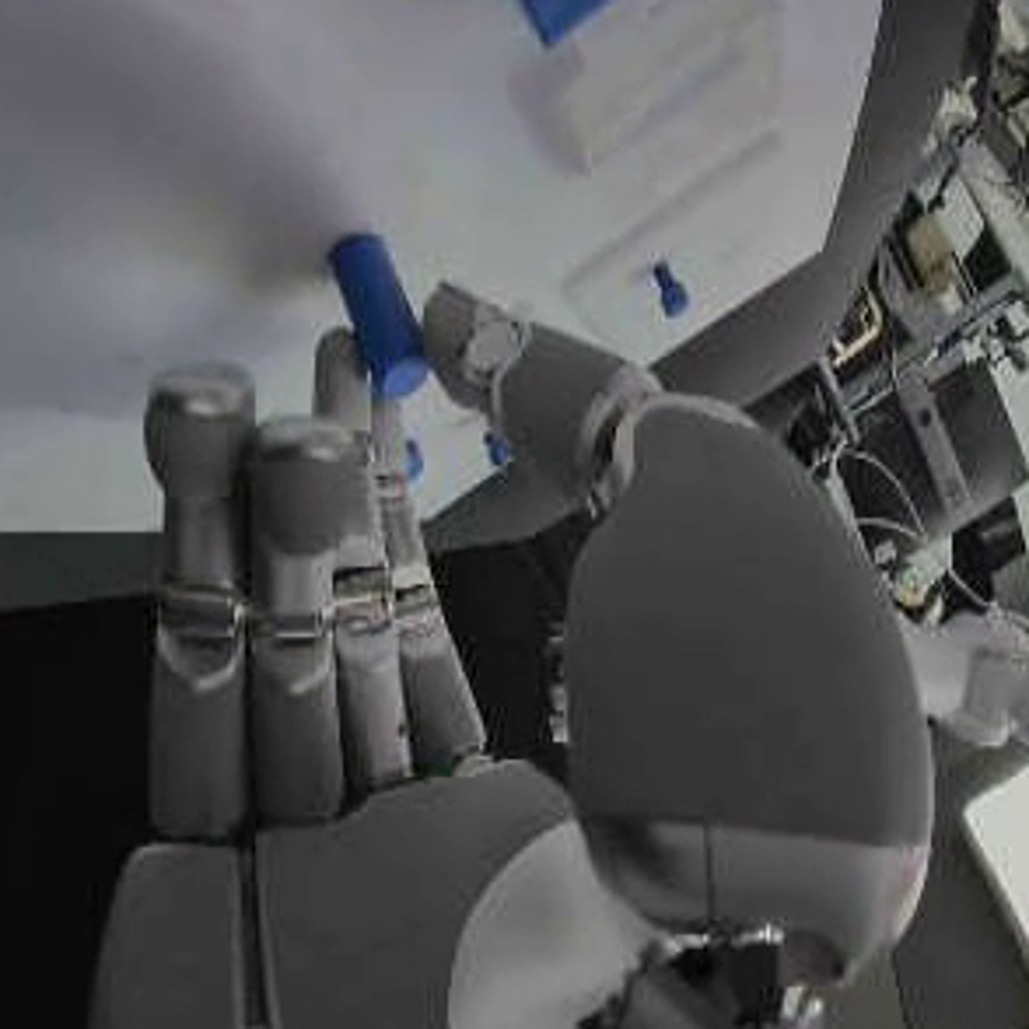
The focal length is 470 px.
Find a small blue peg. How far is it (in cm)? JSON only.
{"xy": [376, 313], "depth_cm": 11.6}
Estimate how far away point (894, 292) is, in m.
1.073
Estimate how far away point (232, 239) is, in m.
0.112
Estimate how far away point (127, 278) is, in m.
0.101
